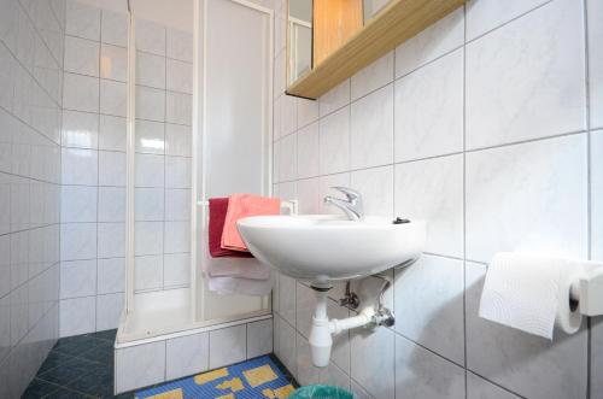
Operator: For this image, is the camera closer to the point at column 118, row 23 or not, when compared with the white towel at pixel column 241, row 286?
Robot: no
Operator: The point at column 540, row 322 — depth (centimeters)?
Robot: Close to 56.6 centimeters.
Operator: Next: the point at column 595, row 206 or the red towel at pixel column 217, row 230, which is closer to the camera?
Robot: The closer one is the point at column 595, row 206.
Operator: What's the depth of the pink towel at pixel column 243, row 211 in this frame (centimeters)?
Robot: That's 119.3 centimeters.
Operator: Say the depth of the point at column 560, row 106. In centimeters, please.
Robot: Depth: 63.3 centimeters.
